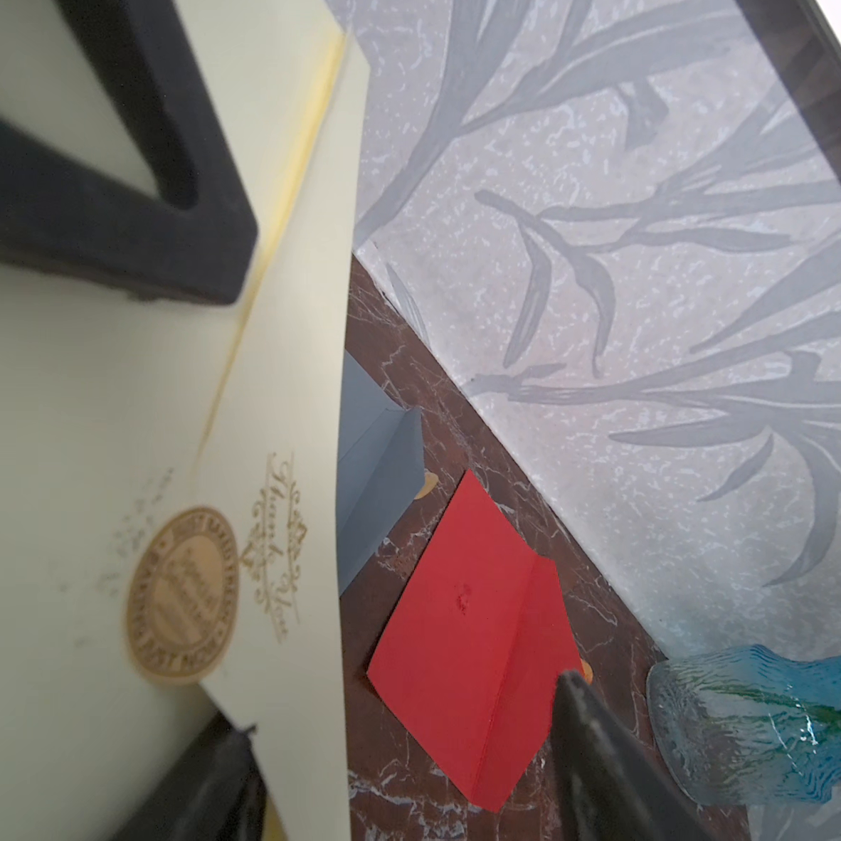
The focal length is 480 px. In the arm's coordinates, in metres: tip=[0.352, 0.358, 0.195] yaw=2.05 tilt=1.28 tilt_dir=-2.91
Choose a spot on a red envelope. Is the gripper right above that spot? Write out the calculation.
Red envelope: pixel (475, 652)
Going straight down, the gripper lands at: (135, 785)
Offset right in the image ≈ 0.220 m
Offset up in the image ≈ 0.095 m
Image right, in the arm's axes = (cos(yaw), sin(yaw)) = (cos(2.05), sin(2.05)) = (-0.461, 0.887)
Image up, in the arm's axes = (-sin(yaw), cos(yaw)) = (-0.887, -0.461)
Move = offset right × image right + offset up × image up = 0.220 × (-0.461, 0.887) + 0.095 × (-0.887, -0.461) = (-0.186, 0.151) m
Goal = tip + move = (0.352, 0.358) + (-0.186, 0.151) = (0.166, 0.509) m
Distance to move = √((-0.186)² + 0.151²) = 0.240 m
Lined up (within 0.02 m)? 0.240 ≥ 0.02, so no
